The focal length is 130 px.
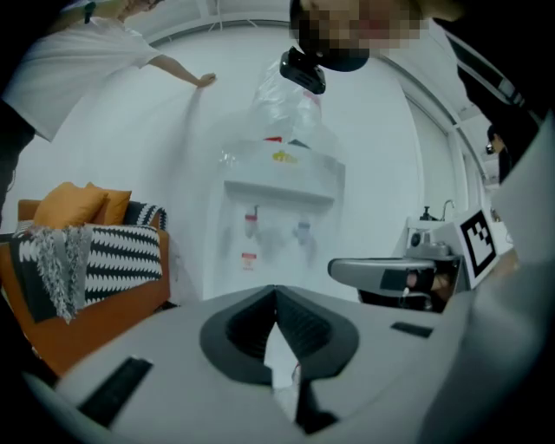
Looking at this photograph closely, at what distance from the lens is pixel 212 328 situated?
0.049 meters

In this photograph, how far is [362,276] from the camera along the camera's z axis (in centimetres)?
8.3

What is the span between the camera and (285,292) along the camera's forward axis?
95 millimetres

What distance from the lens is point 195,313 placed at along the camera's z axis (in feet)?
0.189

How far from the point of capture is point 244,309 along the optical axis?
0.231 feet

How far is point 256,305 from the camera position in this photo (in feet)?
0.264
